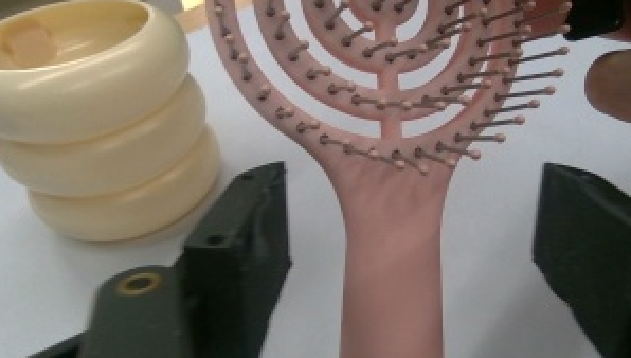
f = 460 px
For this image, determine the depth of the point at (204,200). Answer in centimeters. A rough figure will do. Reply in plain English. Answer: The depth of the point at (204,200) is 28 centimeters.
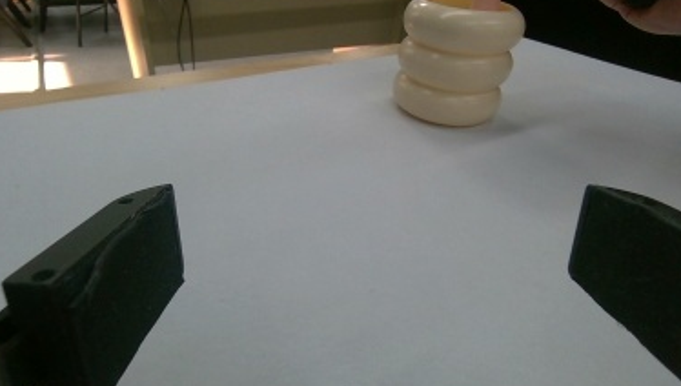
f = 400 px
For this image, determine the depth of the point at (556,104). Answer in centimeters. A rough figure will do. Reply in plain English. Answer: The depth of the point at (556,104) is 43 centimeters.
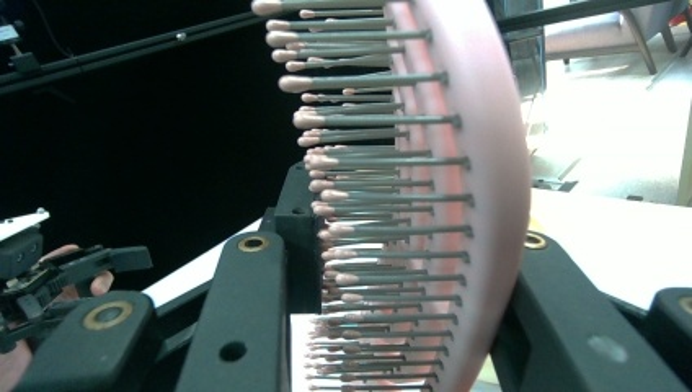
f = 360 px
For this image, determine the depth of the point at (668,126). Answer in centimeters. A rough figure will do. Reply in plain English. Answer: The depth of the point at (668,126) is 185 centimeters.
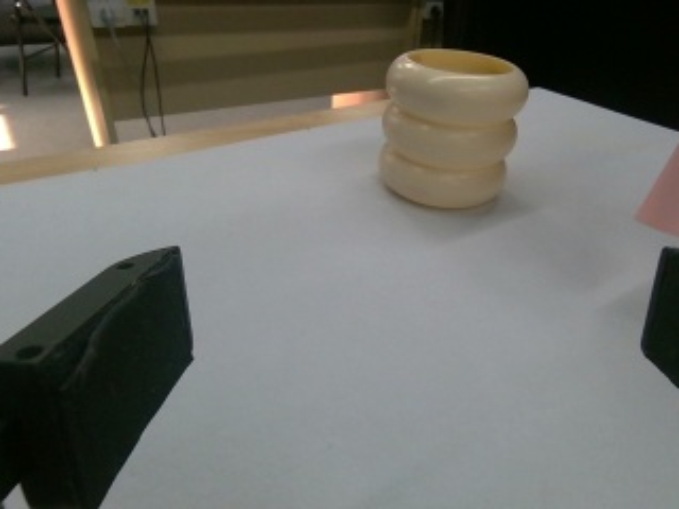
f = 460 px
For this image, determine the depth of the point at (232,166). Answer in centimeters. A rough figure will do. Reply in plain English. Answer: The depth of the point at (232,166) is 40 centimeters.
